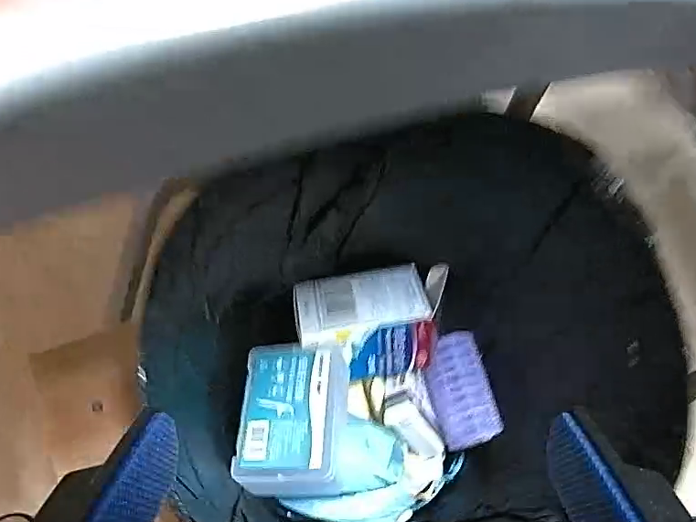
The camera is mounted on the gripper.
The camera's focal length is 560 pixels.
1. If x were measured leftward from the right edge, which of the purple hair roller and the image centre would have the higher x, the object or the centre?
the centre
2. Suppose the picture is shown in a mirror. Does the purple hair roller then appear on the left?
yes
